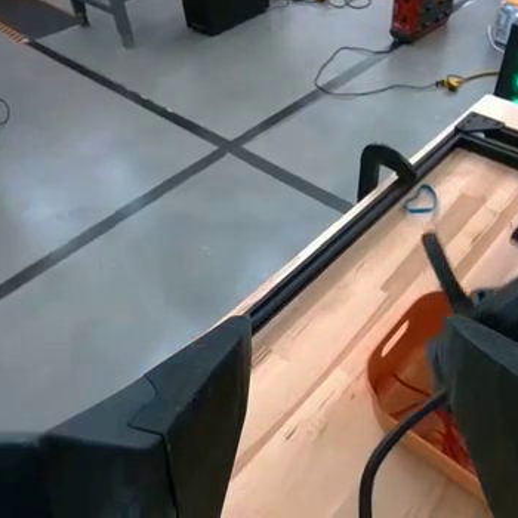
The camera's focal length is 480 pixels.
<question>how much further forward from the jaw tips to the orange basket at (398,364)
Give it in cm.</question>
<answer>32.7 centimetres more.</answer>
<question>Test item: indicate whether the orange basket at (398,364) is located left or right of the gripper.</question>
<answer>Right, no doubt.</answer>
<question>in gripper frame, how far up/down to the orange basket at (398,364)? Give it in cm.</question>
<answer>It's 21.7 centimetres down in the gripper's frame.</answer>
